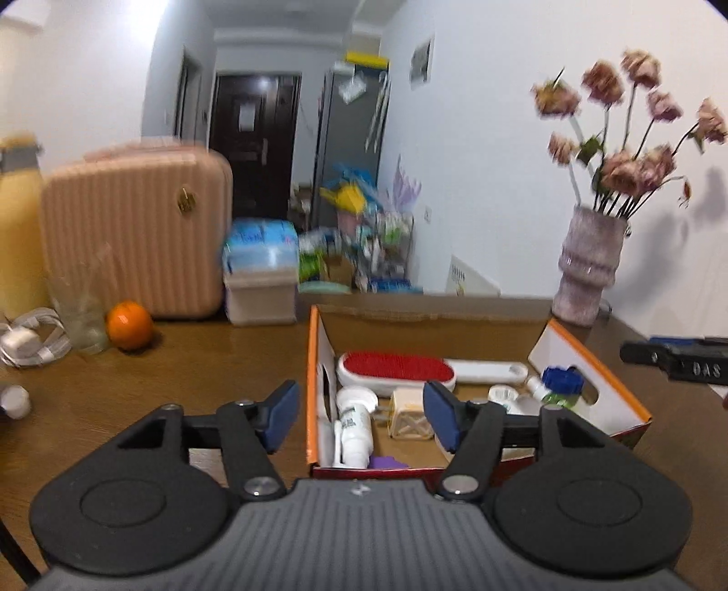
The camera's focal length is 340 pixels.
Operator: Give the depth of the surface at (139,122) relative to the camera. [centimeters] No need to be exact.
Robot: Roughly 184 cm from the viewpoint.
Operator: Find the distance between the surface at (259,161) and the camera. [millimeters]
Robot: Roughly 4171 mm.
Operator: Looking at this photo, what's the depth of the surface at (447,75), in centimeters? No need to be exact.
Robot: 156 cm.
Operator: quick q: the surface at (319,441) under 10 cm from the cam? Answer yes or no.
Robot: No
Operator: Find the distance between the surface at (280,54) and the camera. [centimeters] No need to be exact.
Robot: About 354 cm.
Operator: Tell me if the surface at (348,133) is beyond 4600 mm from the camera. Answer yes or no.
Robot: No
